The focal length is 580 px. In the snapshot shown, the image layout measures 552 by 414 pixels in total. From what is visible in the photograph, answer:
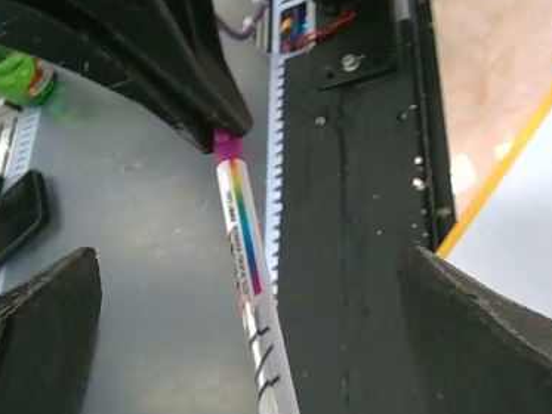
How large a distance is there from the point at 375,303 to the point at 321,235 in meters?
0.067

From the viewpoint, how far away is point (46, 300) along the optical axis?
125mm

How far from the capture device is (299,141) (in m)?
0.472

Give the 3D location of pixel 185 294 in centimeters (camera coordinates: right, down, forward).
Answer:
(-7.5, 7.2, 48.3)

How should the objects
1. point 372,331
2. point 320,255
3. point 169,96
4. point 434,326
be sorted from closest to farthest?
point 434,326 < point 169,96 < point 372,331 < point 320,255

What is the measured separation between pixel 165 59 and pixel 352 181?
10.85 inches

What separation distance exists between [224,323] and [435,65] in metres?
0.254

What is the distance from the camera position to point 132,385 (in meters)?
0.481

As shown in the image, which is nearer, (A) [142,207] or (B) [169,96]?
(B) [169,96]

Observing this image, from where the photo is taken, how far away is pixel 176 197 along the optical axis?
0.528 meters

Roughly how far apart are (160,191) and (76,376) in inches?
16.11

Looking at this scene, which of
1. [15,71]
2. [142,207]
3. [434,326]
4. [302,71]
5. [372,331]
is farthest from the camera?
[15,71]

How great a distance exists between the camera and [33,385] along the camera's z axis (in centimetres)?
11.9

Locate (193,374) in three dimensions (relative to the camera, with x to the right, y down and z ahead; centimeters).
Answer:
(-6.4, 12.9, 45.1)

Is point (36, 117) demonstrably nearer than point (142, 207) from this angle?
No

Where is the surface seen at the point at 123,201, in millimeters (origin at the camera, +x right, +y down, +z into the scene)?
(-149, -5, 566)

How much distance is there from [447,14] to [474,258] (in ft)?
0.722

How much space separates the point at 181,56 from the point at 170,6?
0.075ft

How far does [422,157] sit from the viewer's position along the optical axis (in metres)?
0.410

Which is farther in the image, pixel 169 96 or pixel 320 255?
pixel 320 255

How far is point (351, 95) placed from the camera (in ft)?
1.513

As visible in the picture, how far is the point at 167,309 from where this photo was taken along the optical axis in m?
0.488

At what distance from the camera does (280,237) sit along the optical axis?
45.0cm
